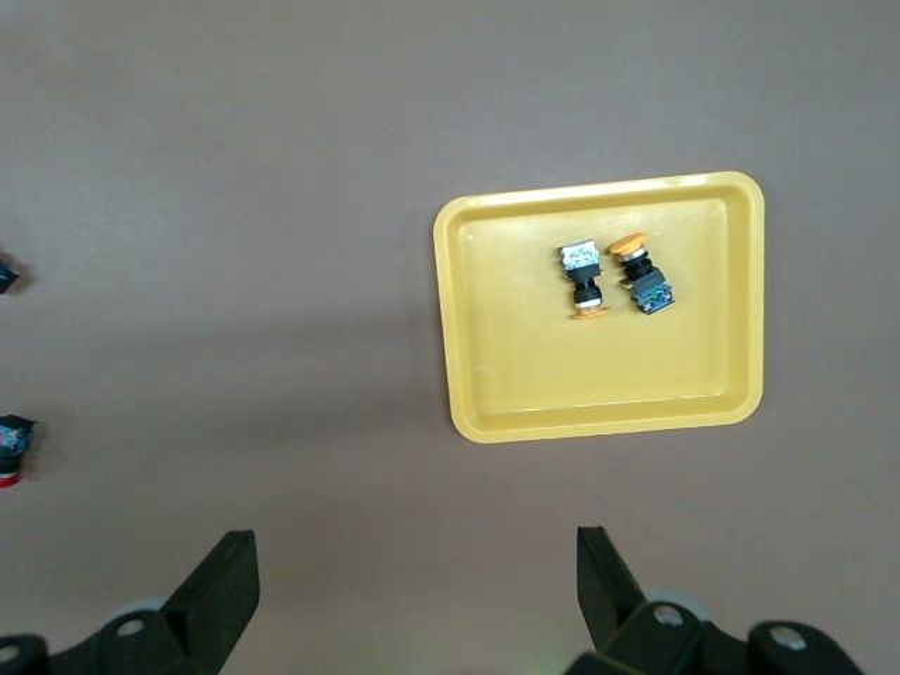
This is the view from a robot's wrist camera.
Give your best guess for how wide the yellow tray is.
[1] 10 centimeters
[2] 5 centimeters
[3] 18 centimeters
[4] 33 centimeters
4
Based on this photo, what's the distance between the orange-yellow cap @ column 633, row 242 and the yellow tray @ column 536, row 371?
[1] 12 centimeters
[2] 24 centimeters
[3] 17 centimeters
[4] 8 centimeters
3
